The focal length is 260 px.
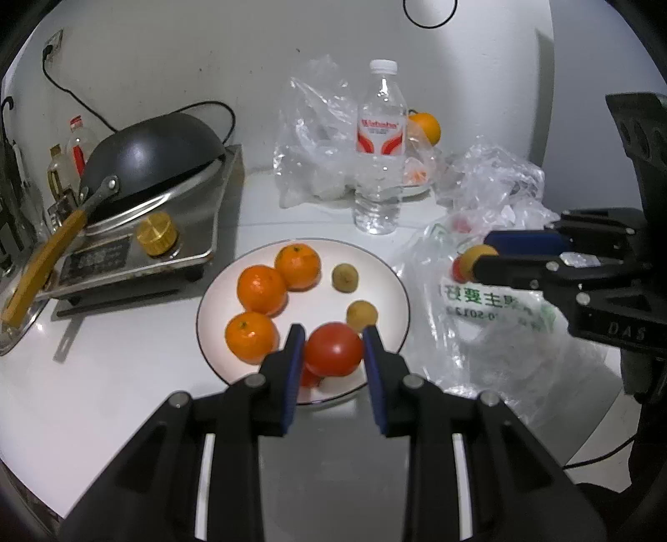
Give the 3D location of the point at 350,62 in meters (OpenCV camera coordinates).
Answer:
(0.045, -0.486, 0.456)

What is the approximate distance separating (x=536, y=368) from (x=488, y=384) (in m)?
0.062

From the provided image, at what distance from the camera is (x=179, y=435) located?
4.9 centimetres

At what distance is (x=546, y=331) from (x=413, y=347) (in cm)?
16.2

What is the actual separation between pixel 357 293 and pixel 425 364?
0.307ft

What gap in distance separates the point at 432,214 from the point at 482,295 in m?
0.187

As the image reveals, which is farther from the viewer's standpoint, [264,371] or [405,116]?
[405,116]

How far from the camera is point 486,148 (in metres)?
0.279

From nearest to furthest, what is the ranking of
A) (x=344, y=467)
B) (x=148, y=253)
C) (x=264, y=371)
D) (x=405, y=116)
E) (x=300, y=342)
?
(x=264, y=371) < (x=300, y=342) < (x=344, y=467) < (x=148, y=253) < (x=405, y=116)

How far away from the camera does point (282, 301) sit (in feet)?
0.705

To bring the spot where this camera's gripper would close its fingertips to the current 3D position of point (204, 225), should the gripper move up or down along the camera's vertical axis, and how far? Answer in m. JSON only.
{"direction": "up", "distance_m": 0.078}

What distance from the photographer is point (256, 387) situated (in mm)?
73

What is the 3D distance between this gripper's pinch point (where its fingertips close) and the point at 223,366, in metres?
0.090

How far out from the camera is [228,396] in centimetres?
6.7

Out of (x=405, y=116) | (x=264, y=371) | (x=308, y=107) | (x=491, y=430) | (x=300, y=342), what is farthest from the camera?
(x=308, y=107)

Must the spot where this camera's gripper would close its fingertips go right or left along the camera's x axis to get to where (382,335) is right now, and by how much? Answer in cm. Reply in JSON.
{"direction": "right", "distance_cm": 4.1}

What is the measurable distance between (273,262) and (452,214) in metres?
0.224

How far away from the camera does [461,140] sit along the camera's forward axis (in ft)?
2.054

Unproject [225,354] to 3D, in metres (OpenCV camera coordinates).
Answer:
(-0.081, 0.064, 0.175)

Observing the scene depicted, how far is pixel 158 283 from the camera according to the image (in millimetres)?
240

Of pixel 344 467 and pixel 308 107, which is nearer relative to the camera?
pixel 344 467

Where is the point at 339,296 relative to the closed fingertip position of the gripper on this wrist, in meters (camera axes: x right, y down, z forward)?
(0.008, -0.009, 0.111)

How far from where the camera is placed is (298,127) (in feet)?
1.099

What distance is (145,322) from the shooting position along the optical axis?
22.0cm

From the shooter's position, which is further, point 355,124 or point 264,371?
point 355,124

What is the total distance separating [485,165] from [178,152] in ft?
1.432

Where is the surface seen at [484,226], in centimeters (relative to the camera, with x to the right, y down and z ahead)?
(19.0, -5.4, 27.4)
